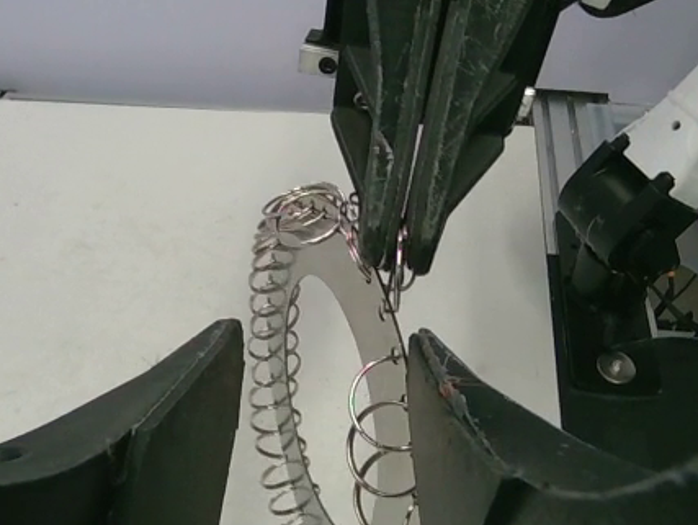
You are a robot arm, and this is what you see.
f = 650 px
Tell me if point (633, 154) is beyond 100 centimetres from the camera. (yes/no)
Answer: no
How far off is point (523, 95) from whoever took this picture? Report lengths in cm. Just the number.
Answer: 19.4
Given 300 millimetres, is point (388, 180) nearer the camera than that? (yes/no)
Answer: yes
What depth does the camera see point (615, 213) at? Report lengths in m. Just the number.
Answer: 0.463
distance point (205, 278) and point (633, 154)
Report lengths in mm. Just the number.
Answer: 376
